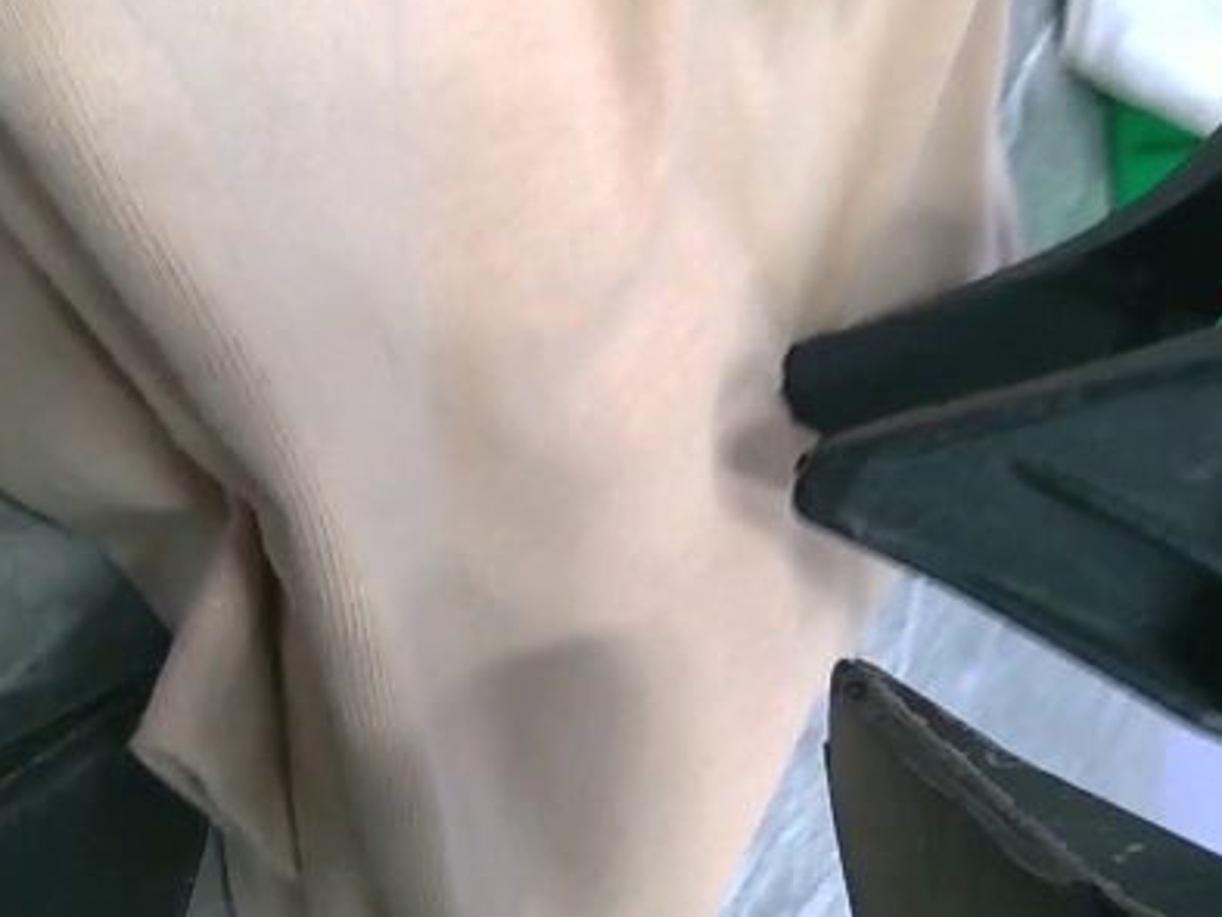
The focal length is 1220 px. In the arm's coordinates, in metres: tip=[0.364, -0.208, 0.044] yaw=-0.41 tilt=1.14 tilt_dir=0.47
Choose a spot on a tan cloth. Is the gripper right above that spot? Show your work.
Tan cloth: pixel (415, 355)
Where the gripper would land: (324, 646)
Offset right in the image: about -0.003 m
Offset up in the image: about 0.040 m
Image right, in the arm's axes = (cos(yaw), sin(yaw)) = (cos(-0.41), sin(-0.41)) = (0.917, -0.399)
Image up, in the arm's axes = (-sin(yaw), cos(yaw)) = (0.399, 0.917)
Move = offset right * image right + offset up * image up = -0.003 * (0.917, -0.399) + 0.040 * (0.399, 0.917) = (0.013, 0.038) m
Target = tip + move = (0.364, -0.208) + (0.013, 0.038) = (0.377, -0.170) m
Distance to move = sqrt(0.013^2 + 0.038^2) = 0.040 m
Lined up (within 0.02 m)? 0.040 >= 0.02, so no
